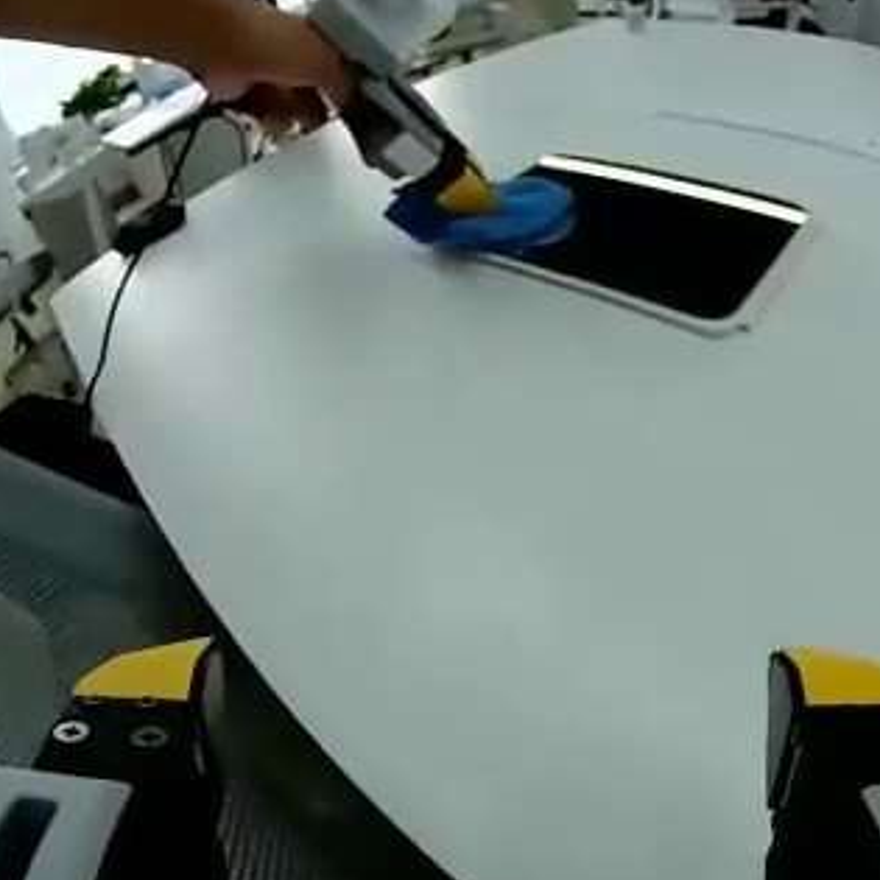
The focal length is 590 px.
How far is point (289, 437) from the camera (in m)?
0.30
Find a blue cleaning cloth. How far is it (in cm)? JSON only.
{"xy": [534, 210], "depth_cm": 38.0}
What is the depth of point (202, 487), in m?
0.28
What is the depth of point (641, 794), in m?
0.14
